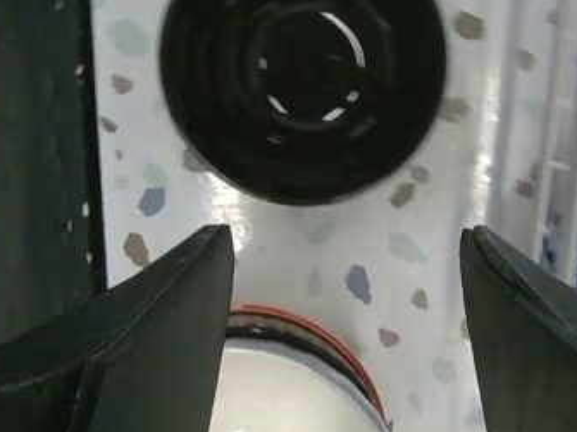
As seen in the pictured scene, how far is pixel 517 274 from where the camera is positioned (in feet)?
0.36

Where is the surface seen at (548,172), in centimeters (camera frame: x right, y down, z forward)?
(12.2, -2.0, 30.9)

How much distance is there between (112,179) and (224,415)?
0.462 feet

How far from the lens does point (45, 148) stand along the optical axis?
33.4cm

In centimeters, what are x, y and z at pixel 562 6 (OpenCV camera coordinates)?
(12.6, -9.7, 29.6)

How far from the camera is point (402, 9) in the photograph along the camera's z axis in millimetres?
263

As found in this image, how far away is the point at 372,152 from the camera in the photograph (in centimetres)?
27.2

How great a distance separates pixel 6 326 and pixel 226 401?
15.9 centimetres

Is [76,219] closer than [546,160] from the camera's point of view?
No

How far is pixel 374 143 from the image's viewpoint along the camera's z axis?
27.6cm

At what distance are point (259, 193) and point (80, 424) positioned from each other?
19.6cm

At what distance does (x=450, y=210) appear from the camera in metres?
0.32

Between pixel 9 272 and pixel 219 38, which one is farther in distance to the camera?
pixel 9 272

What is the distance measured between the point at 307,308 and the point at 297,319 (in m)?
0.06

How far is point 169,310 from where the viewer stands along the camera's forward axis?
4.05 inches

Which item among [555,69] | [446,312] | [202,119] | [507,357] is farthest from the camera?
[446,312]

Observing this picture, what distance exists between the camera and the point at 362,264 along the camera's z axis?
0.33 metres

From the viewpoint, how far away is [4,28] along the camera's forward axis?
32.6cm

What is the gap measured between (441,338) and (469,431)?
4.9 centimetres

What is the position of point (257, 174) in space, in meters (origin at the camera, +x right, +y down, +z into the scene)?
(-0.012, -0.017, 0.272)

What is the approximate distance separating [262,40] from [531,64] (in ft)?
0.41

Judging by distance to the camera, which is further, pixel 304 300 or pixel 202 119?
pixel 304 300

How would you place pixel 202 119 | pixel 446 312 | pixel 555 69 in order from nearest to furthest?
pixel 202 119 → pixel 555 69 → pixel 446 312
